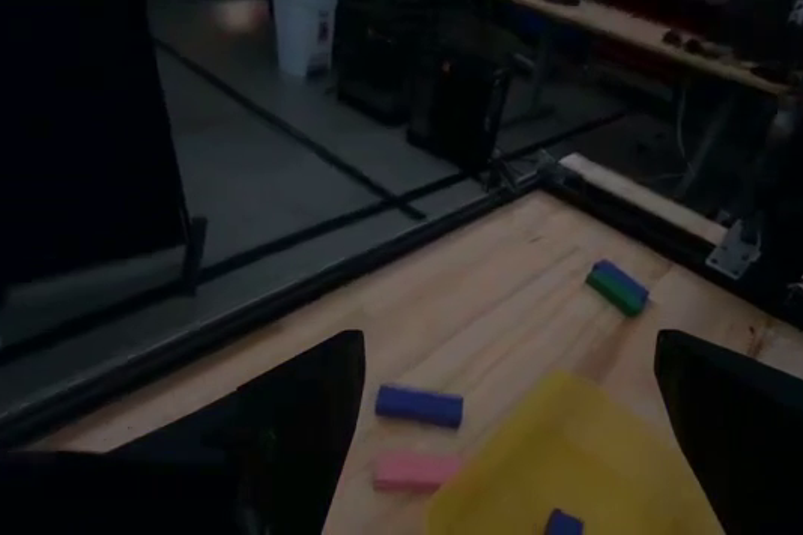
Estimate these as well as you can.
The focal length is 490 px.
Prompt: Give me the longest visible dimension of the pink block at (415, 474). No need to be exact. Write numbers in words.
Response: Sixty-one millimetres

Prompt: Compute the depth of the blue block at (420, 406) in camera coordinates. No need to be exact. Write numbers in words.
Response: Four hundred twenty-nine millimetres

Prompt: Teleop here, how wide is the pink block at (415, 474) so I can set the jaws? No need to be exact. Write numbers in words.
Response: Twenty-nine millimetres

